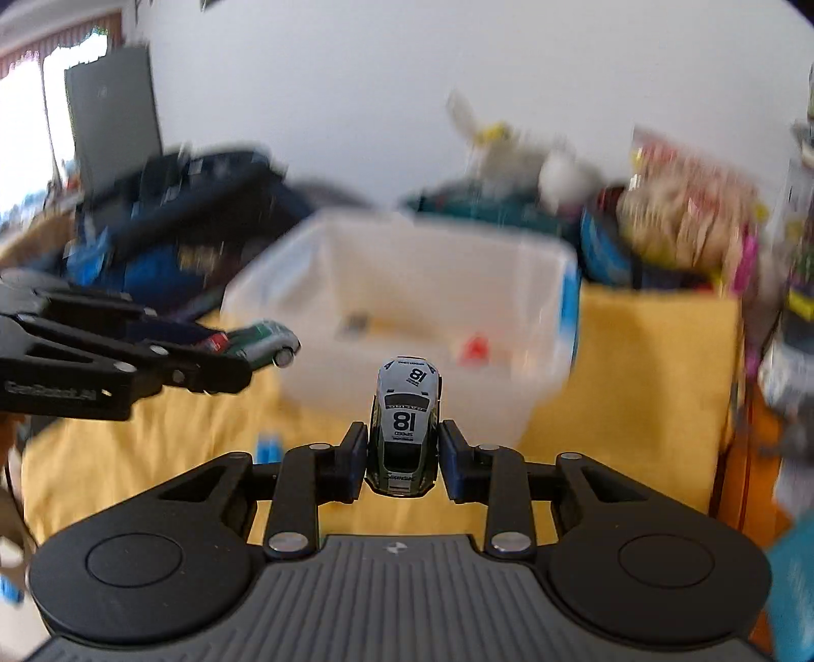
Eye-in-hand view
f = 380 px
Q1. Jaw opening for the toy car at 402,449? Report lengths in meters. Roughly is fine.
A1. Around 0.02 m across.

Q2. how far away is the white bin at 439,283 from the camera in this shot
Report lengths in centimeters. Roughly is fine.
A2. It's 38 cm away.

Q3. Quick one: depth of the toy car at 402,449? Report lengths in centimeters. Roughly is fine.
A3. 12 cm, roughly.

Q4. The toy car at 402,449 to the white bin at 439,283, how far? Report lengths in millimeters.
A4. Straight line: 280 mm.

